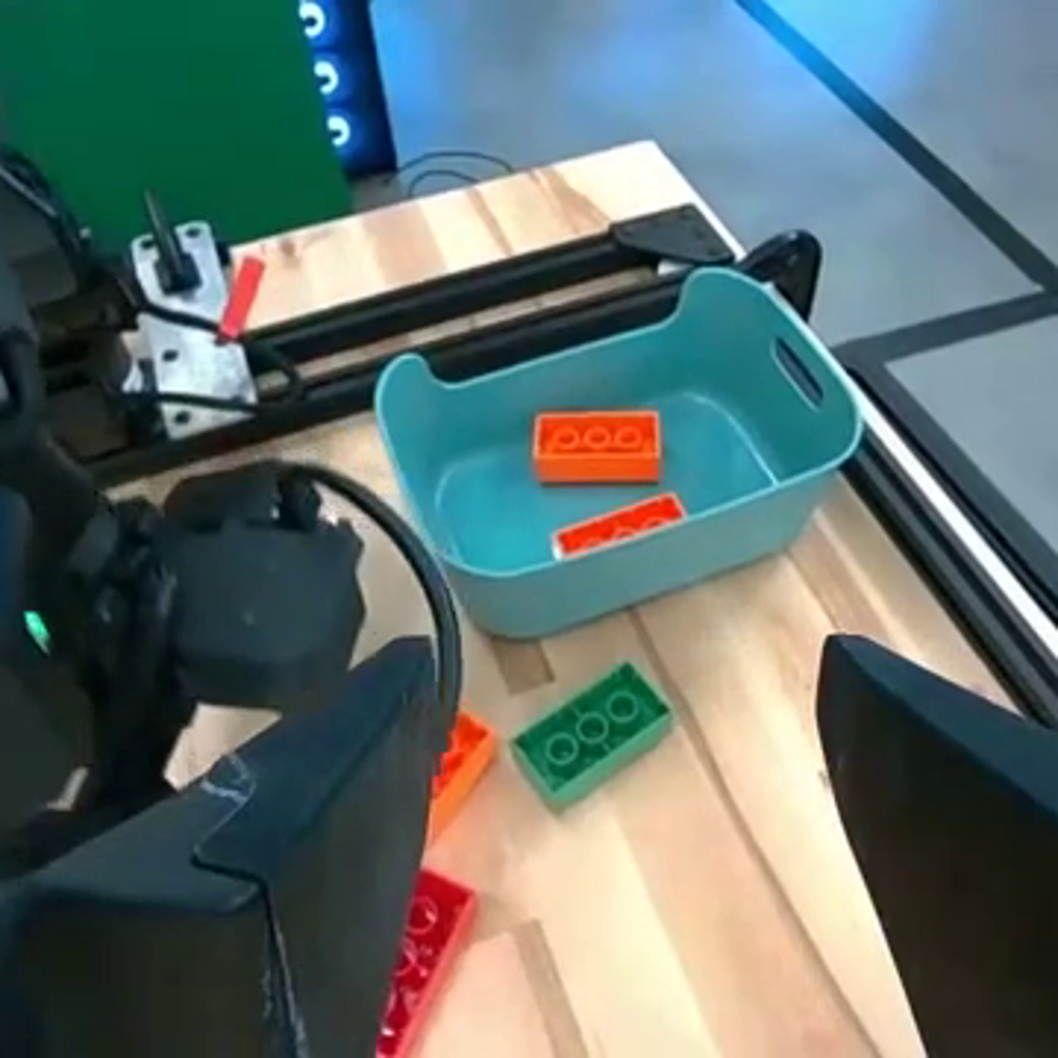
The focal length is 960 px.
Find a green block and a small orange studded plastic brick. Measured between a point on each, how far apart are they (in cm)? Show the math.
Green block: at (606, 724), depth ≈ 40.4 cm
Small orange studded plastic brick: at (468, 739), depth ≈ 40.8 cm
Difference in the image plane ≈ 5.9 cm
Depth difference = 40.8 - 40.4 = 0.4 cm
Total distance = √(difference in the image plane² + depth difference²) = √(5.9² + 0.4²) = 5.9 cm
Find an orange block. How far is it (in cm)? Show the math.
Location: (595, 445)
Opposite edges: (533, 448), (659, 448)
Size in pixels = 659 - 533 = 126 px
True size ≈ 6.7 cm
Distance from the camera = focal length × true size / size in pixels = 960 × 6.7 / 126 = 51.0 cm
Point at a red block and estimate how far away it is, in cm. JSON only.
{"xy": [442, 906], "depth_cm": 36.3}
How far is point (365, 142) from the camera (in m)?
2.13
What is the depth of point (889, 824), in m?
0.09
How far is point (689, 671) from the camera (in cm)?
44.2
